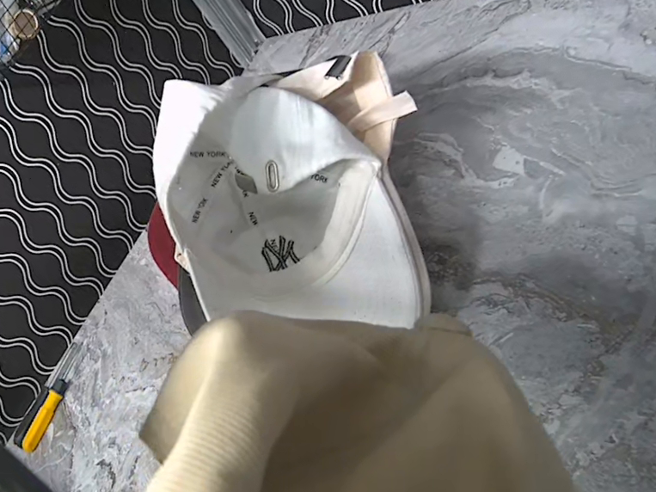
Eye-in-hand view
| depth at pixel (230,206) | 49.3 cm |
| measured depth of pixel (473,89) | 61.9 cm |
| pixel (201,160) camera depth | 45.8 cm |
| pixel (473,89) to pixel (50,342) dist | 62.3 cm |
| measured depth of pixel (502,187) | 52.9 cm |
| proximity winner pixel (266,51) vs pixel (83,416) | Pixel (83,416) |
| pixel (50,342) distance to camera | 77.2 cm |
